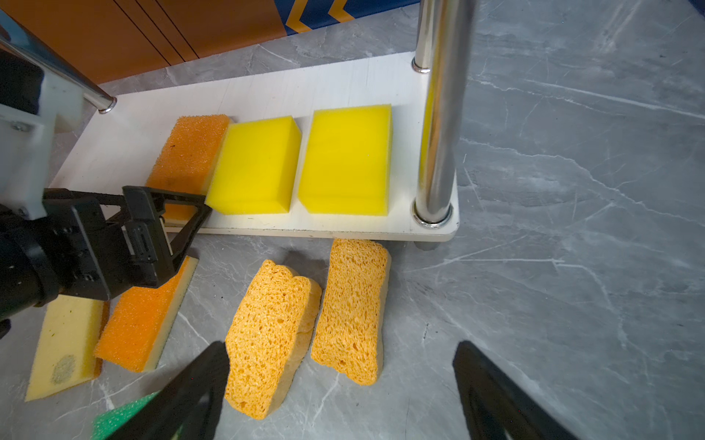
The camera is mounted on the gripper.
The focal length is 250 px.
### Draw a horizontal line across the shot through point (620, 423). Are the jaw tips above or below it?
above

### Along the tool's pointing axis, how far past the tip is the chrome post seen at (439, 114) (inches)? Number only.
1.7

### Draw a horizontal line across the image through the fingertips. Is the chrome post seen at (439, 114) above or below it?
above

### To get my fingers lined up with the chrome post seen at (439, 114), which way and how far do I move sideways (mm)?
right 40

